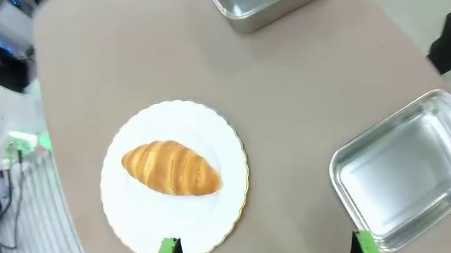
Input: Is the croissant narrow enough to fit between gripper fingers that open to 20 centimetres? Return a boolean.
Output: true
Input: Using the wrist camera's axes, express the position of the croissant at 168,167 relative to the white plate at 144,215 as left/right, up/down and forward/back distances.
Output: 5 centimetres right, 7 centimetres up, 3 centimetres back
